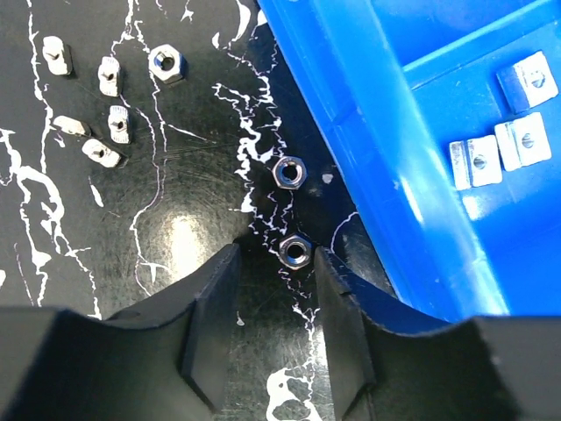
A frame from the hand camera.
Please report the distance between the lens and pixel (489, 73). 139 mm
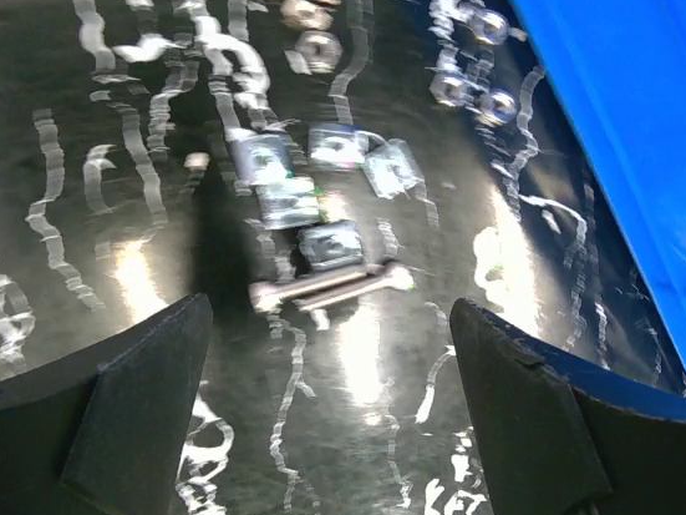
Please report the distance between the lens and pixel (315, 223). 214 mm
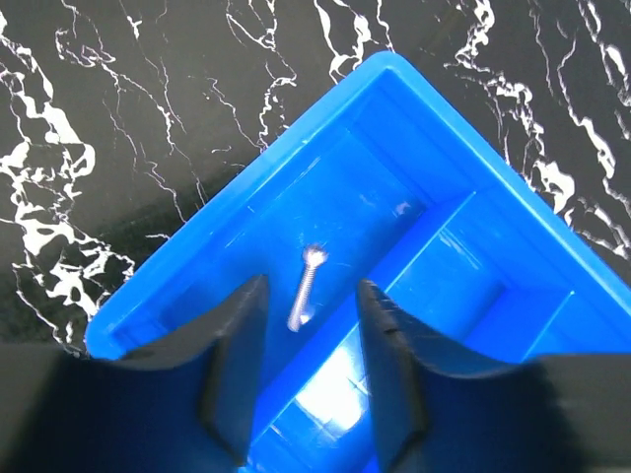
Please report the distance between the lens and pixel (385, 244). 265 mm
